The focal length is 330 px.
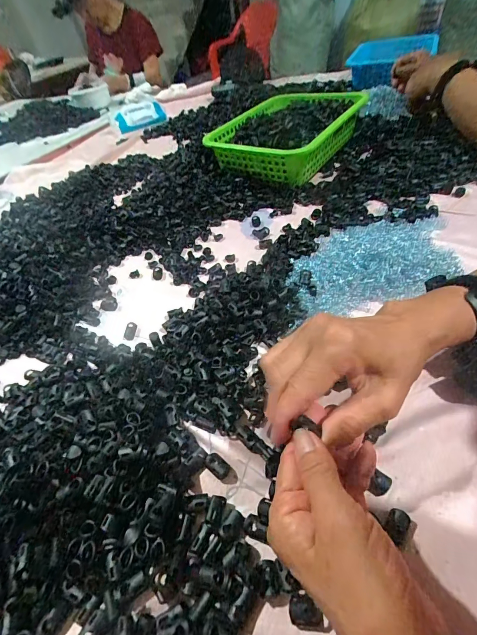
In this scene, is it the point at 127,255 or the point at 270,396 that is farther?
the point at 127,255

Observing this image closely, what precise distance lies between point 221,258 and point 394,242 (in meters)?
0.230

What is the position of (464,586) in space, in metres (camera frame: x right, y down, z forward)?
(0.140, 0.167, 0.207)

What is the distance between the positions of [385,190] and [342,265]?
0.662 ft

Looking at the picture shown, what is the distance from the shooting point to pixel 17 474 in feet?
0.886

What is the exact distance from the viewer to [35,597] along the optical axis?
0.723 ft

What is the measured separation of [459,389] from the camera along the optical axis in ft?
0.947

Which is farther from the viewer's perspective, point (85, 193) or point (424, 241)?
point (85, 193)

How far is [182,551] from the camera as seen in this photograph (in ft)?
0.764

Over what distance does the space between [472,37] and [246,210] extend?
118.8 cm

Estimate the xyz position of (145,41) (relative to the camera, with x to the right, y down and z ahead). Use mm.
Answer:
(-361, -1075, 1299)

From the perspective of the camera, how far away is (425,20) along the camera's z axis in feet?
4.828

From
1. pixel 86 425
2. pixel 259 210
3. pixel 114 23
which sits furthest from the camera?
pixel 114 23

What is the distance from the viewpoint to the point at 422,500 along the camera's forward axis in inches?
9.57

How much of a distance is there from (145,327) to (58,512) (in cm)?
20.9

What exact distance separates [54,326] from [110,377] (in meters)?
0.141

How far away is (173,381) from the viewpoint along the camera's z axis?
1.065 ft

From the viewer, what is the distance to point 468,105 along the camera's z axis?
25.08 inches

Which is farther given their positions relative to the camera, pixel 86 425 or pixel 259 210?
pixel 259 210

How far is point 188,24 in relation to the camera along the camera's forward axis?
2227 mm

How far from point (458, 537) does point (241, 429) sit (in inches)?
6.63

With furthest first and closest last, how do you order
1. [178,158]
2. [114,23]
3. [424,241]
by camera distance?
[114,23]
[178,158]
[424,241]

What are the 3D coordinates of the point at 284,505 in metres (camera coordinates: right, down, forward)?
(0.027, 0.111, 0.197)
